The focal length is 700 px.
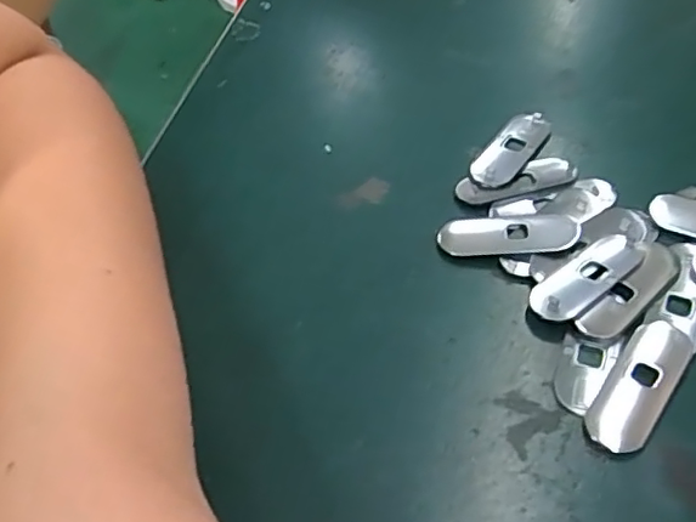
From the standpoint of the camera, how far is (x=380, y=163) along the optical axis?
0.31 m

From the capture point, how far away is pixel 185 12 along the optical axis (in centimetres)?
159.8

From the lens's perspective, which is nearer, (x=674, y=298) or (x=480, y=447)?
(x=480, y=447)

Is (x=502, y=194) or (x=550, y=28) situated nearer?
(x=502, y=194)

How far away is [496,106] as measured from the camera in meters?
0.32

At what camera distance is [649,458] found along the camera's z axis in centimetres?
21.3

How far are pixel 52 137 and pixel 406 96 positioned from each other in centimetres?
17.4

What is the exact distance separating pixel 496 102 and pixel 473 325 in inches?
4.74

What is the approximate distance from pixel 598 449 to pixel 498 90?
176 mm

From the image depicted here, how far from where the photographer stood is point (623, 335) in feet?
0.78

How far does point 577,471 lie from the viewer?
0.696ft

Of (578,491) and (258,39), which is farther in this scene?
(258,39)

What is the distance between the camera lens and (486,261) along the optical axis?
0.861 ft

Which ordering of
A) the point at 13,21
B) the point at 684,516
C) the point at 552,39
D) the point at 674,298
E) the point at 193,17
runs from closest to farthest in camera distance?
the point at 684,516, the point at 674,298, the point at 13,21, the point at 552,39, the point at 193,17

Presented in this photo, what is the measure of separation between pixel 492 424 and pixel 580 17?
9.21 inches

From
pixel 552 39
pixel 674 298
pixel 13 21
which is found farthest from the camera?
pixel 552 39

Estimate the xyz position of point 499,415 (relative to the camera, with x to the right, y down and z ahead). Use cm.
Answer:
(4.9, 5.0, 22.6)

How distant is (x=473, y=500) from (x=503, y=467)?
0.01 meters

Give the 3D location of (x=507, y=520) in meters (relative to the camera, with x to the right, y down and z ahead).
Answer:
(0.047, 0.076, 0.205)

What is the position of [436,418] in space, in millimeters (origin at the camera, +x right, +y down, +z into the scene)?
(29, 51, 228)

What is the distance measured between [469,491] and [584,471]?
0.116 feet

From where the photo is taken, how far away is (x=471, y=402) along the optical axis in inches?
9.08

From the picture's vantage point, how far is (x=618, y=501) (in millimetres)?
206
